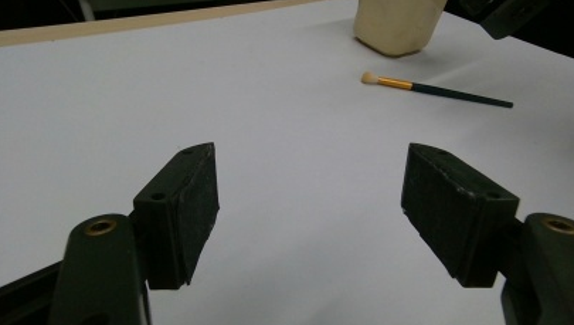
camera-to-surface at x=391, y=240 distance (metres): 0.19
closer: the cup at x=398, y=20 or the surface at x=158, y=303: surface at x=158, y=303
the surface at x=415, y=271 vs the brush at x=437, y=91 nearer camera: surface at x=415, y=271
